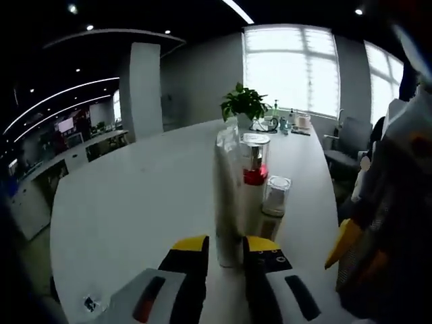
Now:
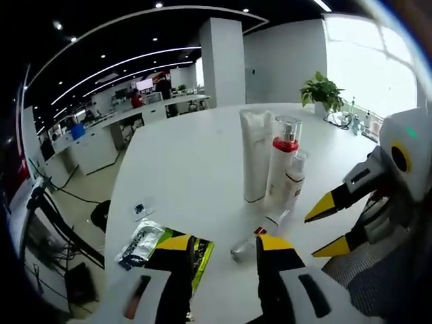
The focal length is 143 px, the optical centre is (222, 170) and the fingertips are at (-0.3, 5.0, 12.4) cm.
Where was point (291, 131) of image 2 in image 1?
[258, 154]
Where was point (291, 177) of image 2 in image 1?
[271, 213]
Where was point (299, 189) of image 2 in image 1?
[280, 223]
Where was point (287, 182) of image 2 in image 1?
[265, 222]
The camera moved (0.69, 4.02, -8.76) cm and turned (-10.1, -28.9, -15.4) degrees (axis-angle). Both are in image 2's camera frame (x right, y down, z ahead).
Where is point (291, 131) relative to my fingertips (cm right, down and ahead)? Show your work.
Same point in image 1: (258, 154)
Lens distortion: too large to triangulate
Depth ~ 19.7 cm
Right of the camera ~ 10.6 cm
Down from the camera ~ -6.1 cm
Offset = (right, down, depth) - fingertips = (10.6, -6.1, 19.7) - (-0.3, 5.0, 12.4) = (10.9, -11.1, 7.3) cm
Between the fingers? no
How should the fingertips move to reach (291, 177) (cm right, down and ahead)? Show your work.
Same point in image 1: (271, 213)
Lens distortion: small
With the camera's turn undone = (271, 213) rotated by (10.1, 28.9, 15.4) degrees = (355, 223)
Shift in x = 355 - 291 = 64 px
Pixels from centre = 355 - 222 = 133 px
Depth = (focal length * move right - pixels from centre * move ahead) / shift = (143 * 0.69 - 133 * (-8.76)) / 64 = (98.67 - (-1165.08)) / 64 = 1263.75 / 64 = 19.7 cm
Right of the camera ~ 10.3 cm
Down from the camera ~ 1.0 cm
Offset = (right, down, depth) - fingertips = (10.3, 1.0, 19.7) - (-0.3, 5.0, 12.4) = (10.6, -4.0, 7.3) cm
Between the fingers? no
